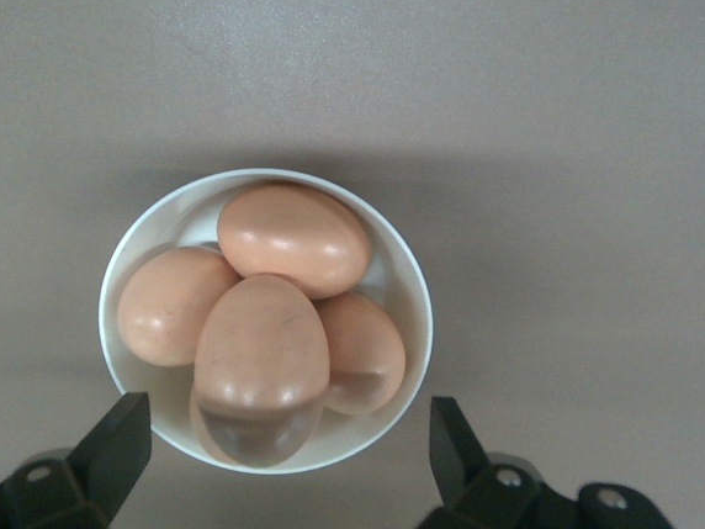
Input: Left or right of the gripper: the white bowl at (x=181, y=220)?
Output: Should be left.
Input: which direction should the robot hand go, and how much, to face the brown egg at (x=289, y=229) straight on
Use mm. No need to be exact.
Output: The move is 2mm to the left and 61mm up.
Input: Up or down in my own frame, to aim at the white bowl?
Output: Go up.
